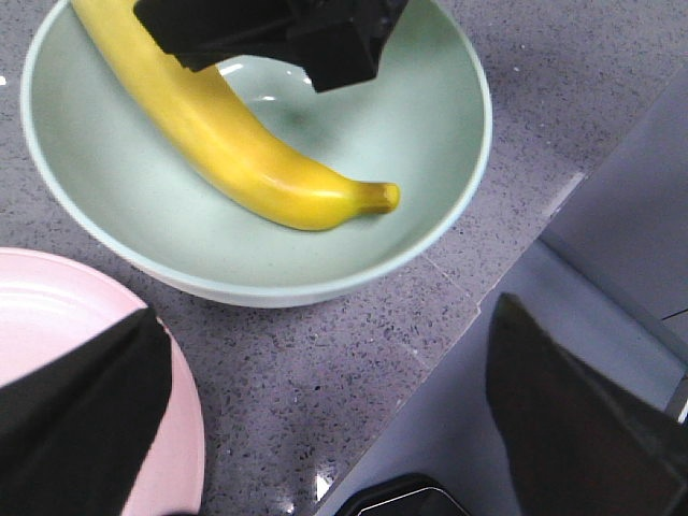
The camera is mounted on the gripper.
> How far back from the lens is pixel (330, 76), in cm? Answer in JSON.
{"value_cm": 16.2}
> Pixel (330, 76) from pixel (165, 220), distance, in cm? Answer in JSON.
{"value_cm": 13.2}
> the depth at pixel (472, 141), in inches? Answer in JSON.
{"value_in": 9.2}
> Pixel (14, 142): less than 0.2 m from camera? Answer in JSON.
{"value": false}
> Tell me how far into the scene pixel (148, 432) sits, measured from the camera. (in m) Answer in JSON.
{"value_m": 0.099}
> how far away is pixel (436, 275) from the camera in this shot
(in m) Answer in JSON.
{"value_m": 0.304}
